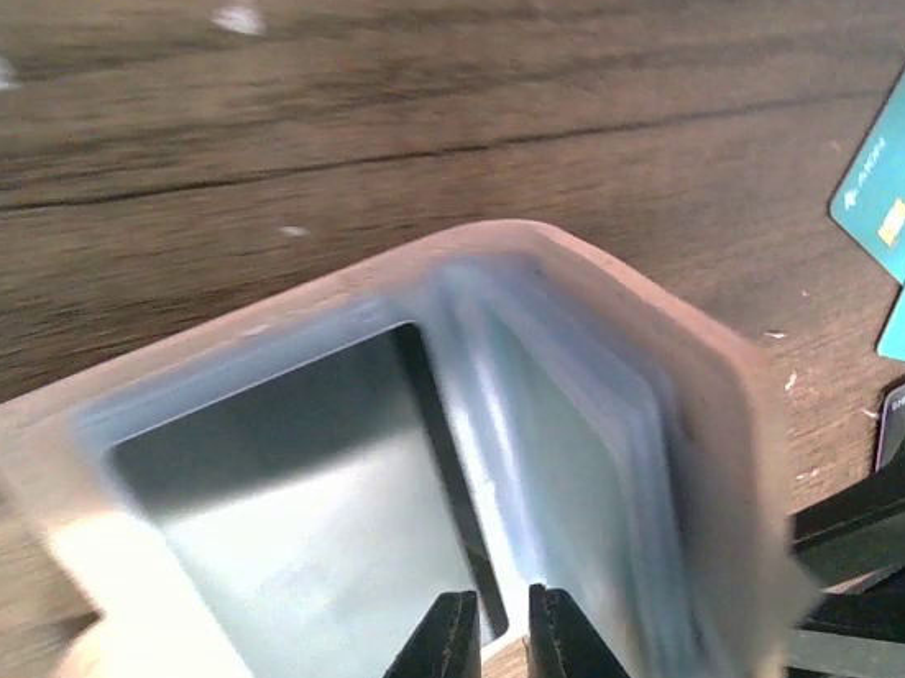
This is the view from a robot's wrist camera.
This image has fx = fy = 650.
Say the move that gets the fingers lined up with the teal card at (x=891, y=194). I need it in centimetres. Use signs: + is left and up. (-10.3, 4.8)
Given the gripper's current pointing direction, how far ahead of the fingertips is the teal card at (x=891, y=194) (centimetres)? 10.5
